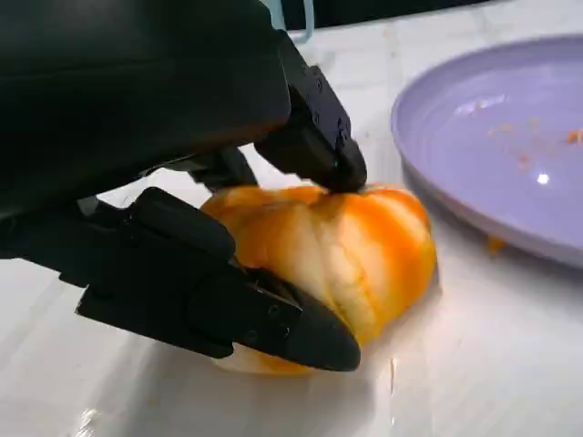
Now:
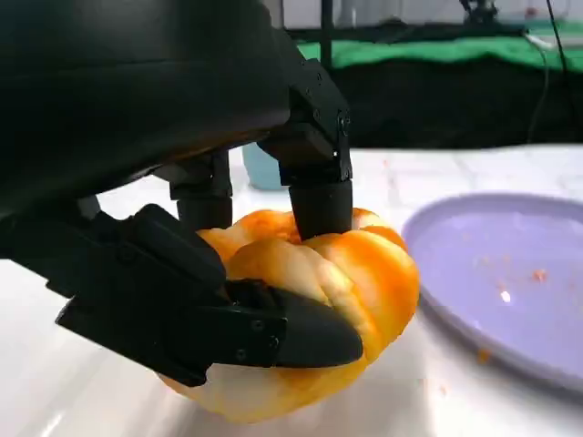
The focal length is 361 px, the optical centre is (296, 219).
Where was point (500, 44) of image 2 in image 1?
out of view
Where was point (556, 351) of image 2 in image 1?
out of view
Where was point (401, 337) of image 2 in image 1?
hidden
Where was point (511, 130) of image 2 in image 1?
out of view
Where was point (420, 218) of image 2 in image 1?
[420, 87]
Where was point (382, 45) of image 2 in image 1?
out of view
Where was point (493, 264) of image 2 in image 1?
[516, 132]
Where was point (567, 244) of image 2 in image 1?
out of view
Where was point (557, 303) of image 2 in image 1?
out of view
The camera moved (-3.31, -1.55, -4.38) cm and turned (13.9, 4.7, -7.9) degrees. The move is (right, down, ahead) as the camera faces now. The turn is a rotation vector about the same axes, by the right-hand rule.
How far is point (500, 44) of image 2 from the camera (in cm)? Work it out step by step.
Same point in image 1: out of view, so can't triangulate
Depth by eye ≈ 76.1 cm
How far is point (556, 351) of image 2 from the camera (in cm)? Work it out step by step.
Same point in image 1: out of view, so can't triangulate
Depth by eye ≈ 19.1 cm
